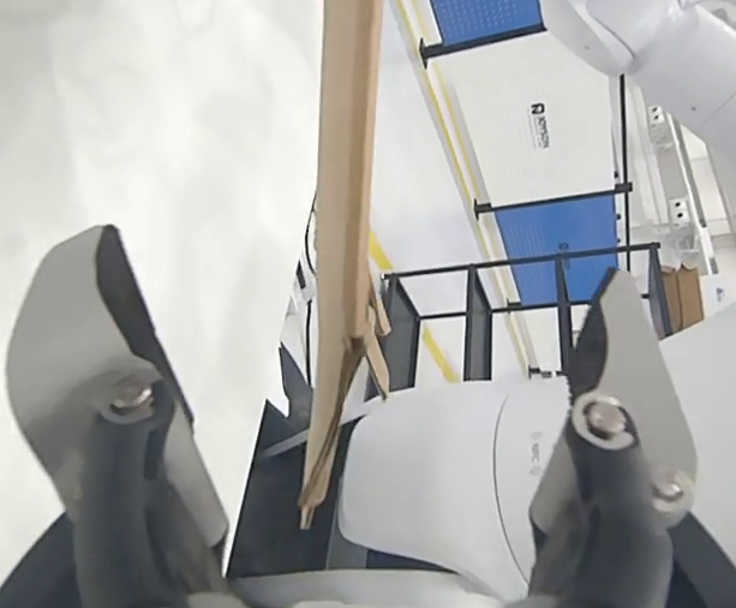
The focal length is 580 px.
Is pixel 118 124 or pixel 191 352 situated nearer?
pixel 118 124

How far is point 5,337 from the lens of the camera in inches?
10.36

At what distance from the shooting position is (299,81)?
595 millimetres

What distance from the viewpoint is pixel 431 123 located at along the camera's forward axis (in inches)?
136.87

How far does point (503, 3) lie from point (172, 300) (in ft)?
10.873

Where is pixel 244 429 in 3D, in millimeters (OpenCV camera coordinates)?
(-95, 96, 449)

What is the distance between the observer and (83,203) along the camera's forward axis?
312mm

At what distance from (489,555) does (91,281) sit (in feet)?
1.661

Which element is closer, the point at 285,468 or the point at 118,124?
the point at 118,124

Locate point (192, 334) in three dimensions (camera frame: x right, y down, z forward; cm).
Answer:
(-12.0, 2.1, 39.7)

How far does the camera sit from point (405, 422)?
624 millimetres

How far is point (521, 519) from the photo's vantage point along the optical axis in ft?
1.660

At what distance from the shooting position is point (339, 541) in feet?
2.142

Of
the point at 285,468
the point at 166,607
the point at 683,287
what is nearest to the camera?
the point at 166,607

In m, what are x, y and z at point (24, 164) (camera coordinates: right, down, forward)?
(-0.169, -0.069, 0.278)

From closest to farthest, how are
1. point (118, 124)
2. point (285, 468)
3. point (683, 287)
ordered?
point (118, 124) < point (285, 468) < point (683, 287)

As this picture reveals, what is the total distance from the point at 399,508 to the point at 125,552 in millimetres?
537

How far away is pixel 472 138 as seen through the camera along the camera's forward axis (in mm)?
3841

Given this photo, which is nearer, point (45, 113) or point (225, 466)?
point (45, 113)

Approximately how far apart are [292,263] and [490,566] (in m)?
0.333

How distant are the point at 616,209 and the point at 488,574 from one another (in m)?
3.833

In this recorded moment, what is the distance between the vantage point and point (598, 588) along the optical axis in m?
0.069

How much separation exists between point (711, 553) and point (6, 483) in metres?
0.279
